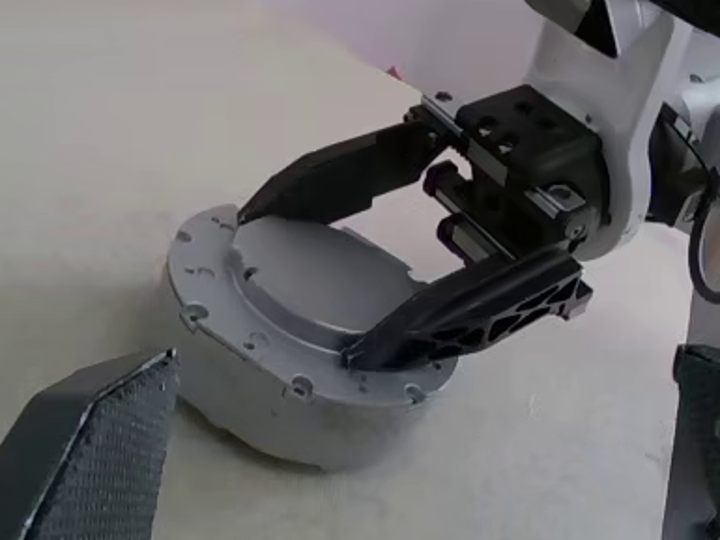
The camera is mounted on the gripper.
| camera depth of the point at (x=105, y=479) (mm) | 74 |
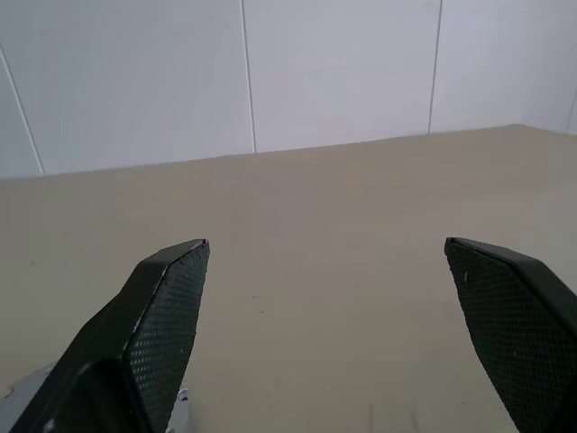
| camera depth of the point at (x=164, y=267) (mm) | 74 |
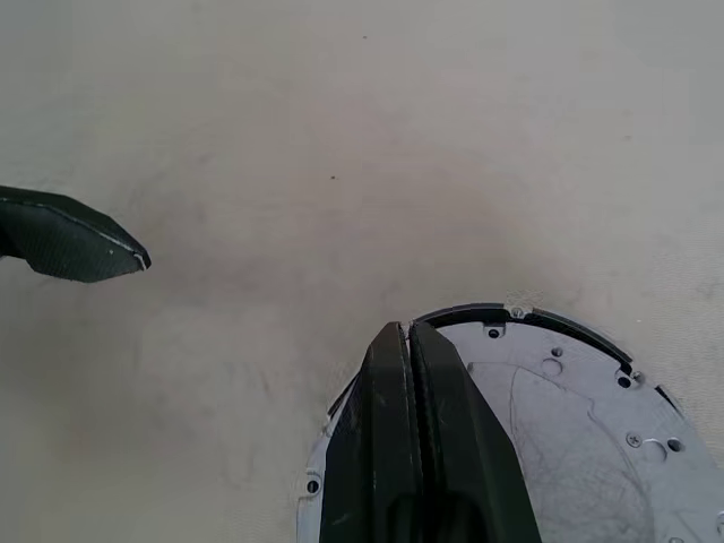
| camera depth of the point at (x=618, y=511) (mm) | 83 |
